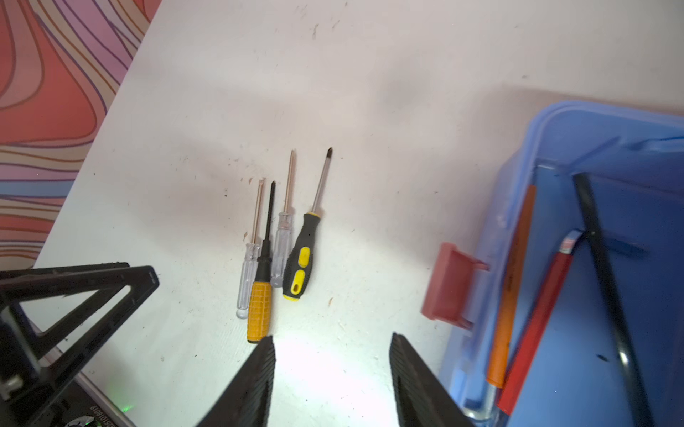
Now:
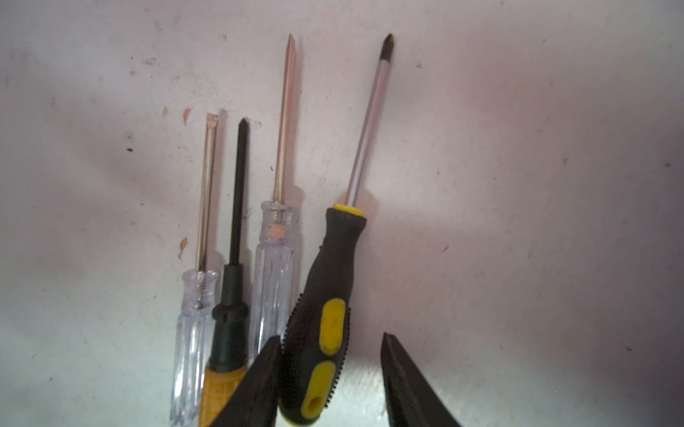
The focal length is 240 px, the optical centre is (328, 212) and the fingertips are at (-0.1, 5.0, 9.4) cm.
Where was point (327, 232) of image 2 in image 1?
[303, 223]
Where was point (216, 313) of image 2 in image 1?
[258, 259]
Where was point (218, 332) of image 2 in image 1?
[259, 266]
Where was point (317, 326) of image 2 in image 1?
[298, 256]
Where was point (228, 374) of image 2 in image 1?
[262, 282]
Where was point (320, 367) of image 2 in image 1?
[298, 272]
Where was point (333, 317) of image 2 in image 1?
[304, 253]
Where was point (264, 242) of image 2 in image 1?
[279, 228]
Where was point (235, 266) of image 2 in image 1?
[267, 240]
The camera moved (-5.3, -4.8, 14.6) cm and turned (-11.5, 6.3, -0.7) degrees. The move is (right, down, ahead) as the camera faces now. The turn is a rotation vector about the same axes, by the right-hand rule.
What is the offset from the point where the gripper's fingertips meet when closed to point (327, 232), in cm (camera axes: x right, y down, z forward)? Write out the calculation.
In image 1: (303, 223)
Lens distortion: small
Without the rotation = (303, 223) rotated by (11.5, -6.3, 0.7) degrees = (276, 174)
Disparity in y = 174 − 232 = -58 px
Pixels from centre = 174 − 212 = -38 px
Depth = (focal length × move down − pixels from centre × move ahead) / disparity = (240 × (-4.8) − (-38) × 14.6) / (-58) = (-1152 − (-554.8)) / (-58) = -597.2 / (-58) = 10.3 cm
Right of the camera = (x − centre x) × depth / focal length = (327 − 328) × 10.3 / 240 = 0.0 cm
Down from the camera = (y − centre y) × depth / focal length = (232 − 212) × 10.3 / 240 = 0.9 cm
Offset = (right, down, depth) − fingertips = (0.0, 0.9, 10.3) − (-0.1, 5.0, 9.4) = (0.1, -4.1, 0.9) cm
Between the fingers? no
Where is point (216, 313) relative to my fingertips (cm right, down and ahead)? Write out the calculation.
In image 1: (258, 259)
Lens distortion: small
Without the rotation = (258, 259) rotated by (11.5, -6.3, 0.7) degrees = (230, 210)
Disparity in y = 210 − 313 = -103 px
Pixels from centre = 210 − 212 = -2 px
Depth = (focal length × move down − pixels from centre × move ahead) / disparity = (240 × (-4.8) − (-2) × 14.6) / (-103) = (-1152 − (-29.2)) / (-103) = -1122.8 / (-103) = 10.9 cm
Right of the camera ≈ -5.1 cm
Down from the camera ≈ 4.3 cm
Offset = (right, down, depth) − fingertips = (-5.1, 4.3, 10.9) − (-0.1, 5.0, 9.4) = (-5.0, -0.7, 1.5) cm
Between the fingers? no
